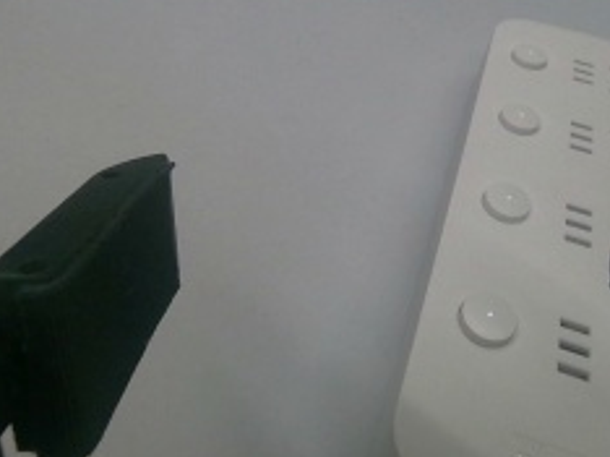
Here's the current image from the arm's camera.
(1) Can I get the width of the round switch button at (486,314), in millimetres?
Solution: Around 14 millimetres across.
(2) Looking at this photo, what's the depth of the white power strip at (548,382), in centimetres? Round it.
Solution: Estimated at 13 centimetres.
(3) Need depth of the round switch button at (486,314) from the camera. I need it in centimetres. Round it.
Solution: Looks like 14 centimetres.
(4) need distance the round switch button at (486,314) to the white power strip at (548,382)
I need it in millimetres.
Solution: Somewhere around 20 millimetres.
